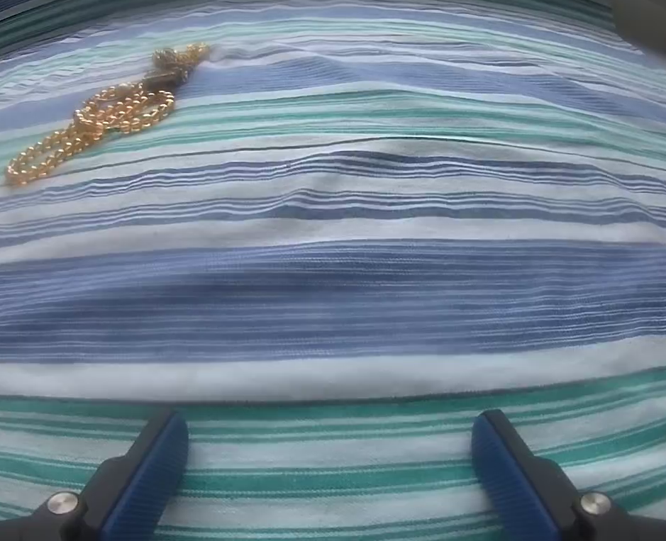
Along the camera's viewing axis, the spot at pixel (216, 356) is thirteen centimetres out.
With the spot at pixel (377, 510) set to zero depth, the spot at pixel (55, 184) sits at ten centimetres.
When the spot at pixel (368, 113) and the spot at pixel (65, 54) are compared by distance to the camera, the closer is the spot at pixel (368, 113).
